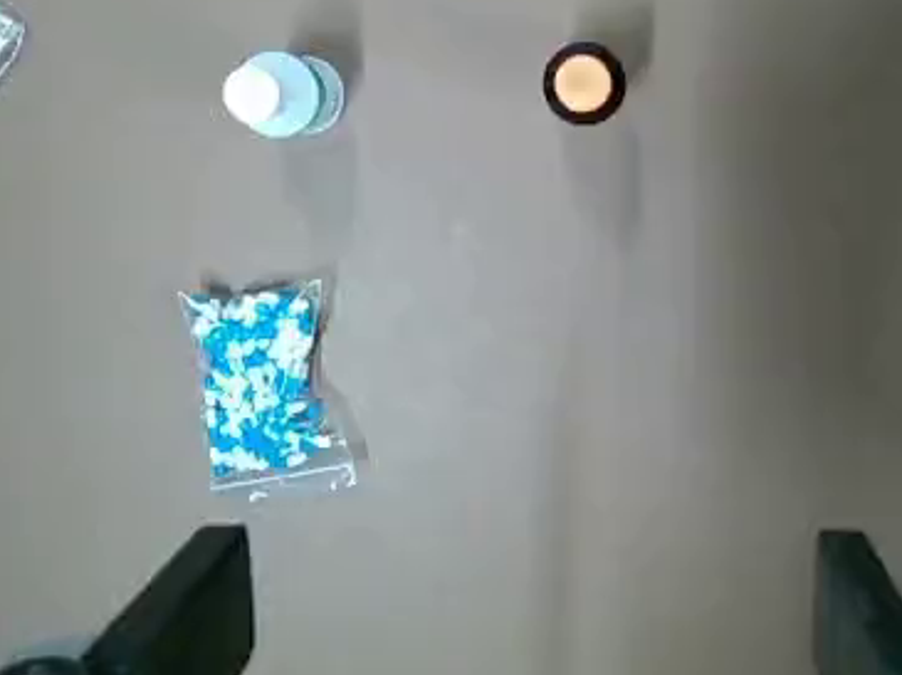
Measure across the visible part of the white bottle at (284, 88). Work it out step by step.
Real span: about 4.5 cm
Endpoints: (284, 53), (284, 137)
Span in pixels = 137 - 53 = 84 px
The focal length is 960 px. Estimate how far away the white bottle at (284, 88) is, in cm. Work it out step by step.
Depth = focal length * real span / span in pixels = 960 * 4.5 / 84 = 51.4 cm
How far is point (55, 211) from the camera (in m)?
0.602
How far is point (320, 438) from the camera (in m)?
0.613
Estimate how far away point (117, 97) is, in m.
0.592
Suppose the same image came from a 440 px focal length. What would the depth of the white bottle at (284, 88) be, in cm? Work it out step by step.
Depth = focal length * real span / span in pixels = 440 * 4.5 / 84 = 23.6 cm
